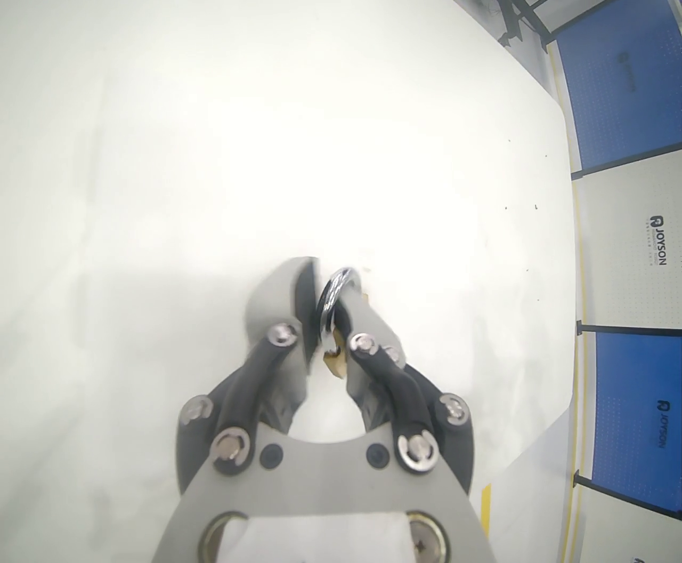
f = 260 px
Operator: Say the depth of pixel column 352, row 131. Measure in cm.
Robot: Approx. 19.6 cm.
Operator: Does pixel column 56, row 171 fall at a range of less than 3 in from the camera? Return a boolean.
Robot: False
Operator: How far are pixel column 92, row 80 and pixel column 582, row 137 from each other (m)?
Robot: Approx. 3.596 m.
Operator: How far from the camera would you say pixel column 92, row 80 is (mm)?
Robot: Approx. 114 mm.
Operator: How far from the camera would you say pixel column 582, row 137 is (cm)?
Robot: Approx. 226.8 cm.
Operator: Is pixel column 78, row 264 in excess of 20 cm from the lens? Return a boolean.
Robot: False
